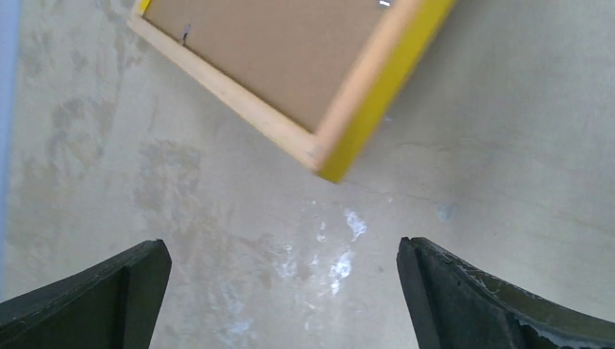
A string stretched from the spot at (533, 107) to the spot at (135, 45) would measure 15.2 in.
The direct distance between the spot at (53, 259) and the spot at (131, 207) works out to 5.2 in.
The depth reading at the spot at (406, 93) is 12.6 in.
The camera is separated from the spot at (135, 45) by 17.2 in.
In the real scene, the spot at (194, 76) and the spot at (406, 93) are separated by 6.5 in, point to point.
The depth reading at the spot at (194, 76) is 12.3 in.
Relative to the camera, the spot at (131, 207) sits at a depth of 16.6 in.
